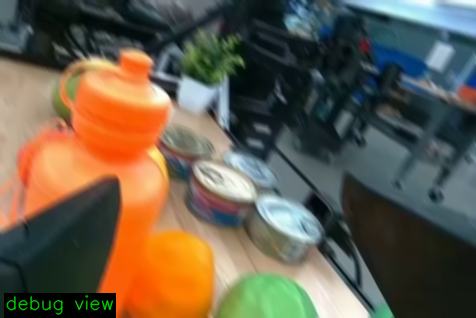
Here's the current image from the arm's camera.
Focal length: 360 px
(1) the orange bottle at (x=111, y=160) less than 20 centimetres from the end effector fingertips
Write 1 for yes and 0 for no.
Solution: 1
